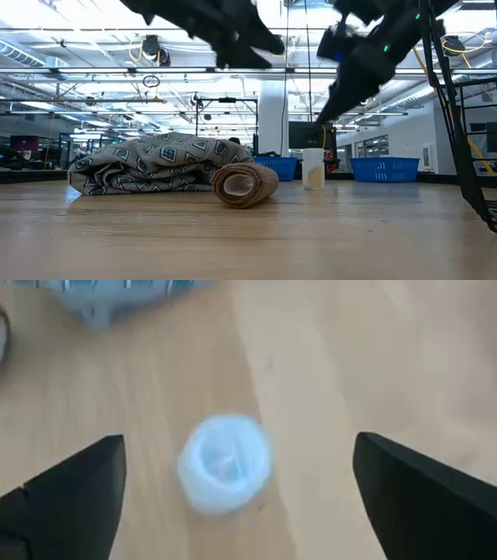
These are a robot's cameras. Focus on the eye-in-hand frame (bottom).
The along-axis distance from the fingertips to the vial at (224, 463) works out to 8.1 cm.
